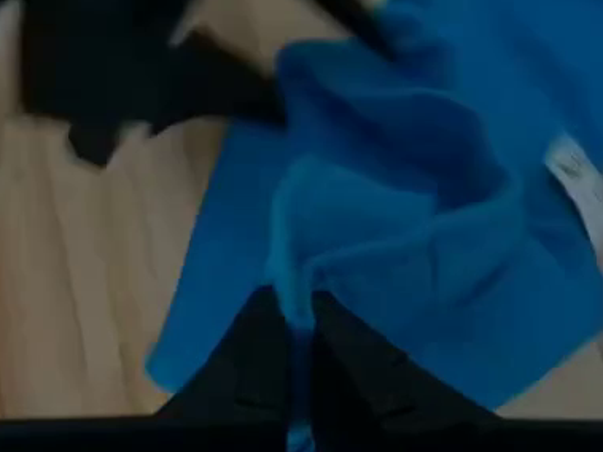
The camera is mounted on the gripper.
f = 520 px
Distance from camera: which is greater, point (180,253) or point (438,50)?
point (180,253)
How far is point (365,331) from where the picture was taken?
85 mm
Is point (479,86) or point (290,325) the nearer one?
point (290,325)
